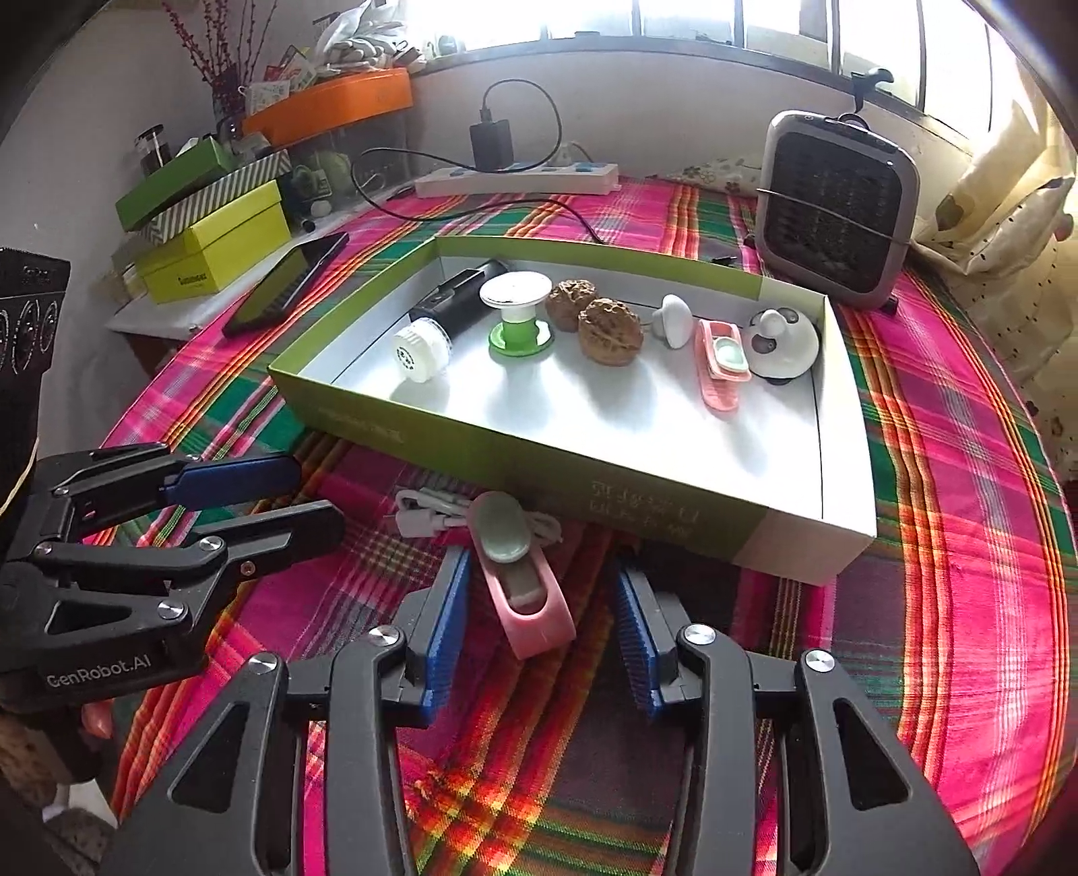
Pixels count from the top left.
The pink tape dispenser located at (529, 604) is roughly 1.7 centimetres across.
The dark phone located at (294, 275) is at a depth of 30.6 centimetres.
